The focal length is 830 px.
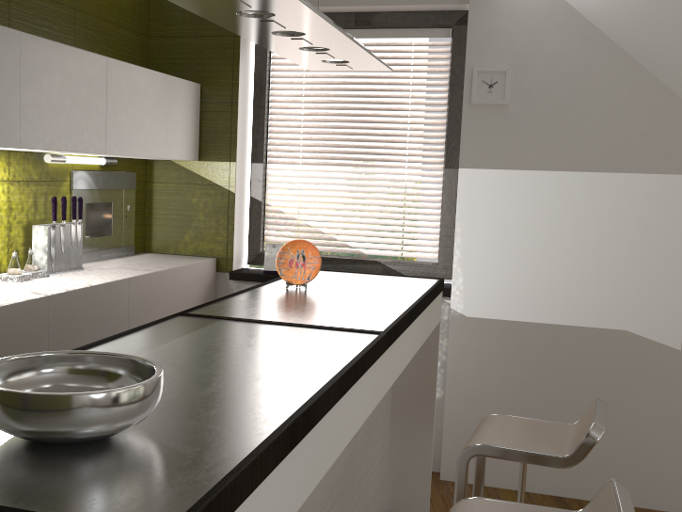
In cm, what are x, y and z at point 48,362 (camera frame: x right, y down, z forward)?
(-53, 20, 149)

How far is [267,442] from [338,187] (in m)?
3.47

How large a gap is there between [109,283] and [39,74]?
919 millimetres

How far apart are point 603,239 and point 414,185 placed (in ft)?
3.45

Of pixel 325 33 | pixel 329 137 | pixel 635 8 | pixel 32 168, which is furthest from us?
pixel 329 137

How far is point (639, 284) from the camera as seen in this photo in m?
4.14

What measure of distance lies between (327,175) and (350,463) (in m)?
2.09

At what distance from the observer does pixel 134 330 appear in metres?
2.26

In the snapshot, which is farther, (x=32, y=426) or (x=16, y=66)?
(x=16, y=66)

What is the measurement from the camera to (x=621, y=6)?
4.06 meters

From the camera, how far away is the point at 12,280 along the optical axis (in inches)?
133

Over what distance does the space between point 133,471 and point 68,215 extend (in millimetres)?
3039

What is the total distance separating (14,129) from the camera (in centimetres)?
303

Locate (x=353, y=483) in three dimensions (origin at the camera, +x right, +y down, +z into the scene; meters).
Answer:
(0.05, 0.86, 3.16)

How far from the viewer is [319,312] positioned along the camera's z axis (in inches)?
108

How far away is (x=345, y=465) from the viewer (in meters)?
3.00

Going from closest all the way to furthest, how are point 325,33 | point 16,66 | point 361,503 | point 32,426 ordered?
point 32,426
point 325,33
point 16,66
point 361,503

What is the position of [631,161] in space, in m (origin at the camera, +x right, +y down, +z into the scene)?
(1.40, -0.45, 4.11)

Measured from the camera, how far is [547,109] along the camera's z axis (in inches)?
164

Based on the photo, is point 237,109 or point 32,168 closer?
point 32,168

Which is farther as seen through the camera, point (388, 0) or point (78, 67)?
point (388, 0)

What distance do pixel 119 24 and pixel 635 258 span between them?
114 inches

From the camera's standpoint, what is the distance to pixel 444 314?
14.7ft
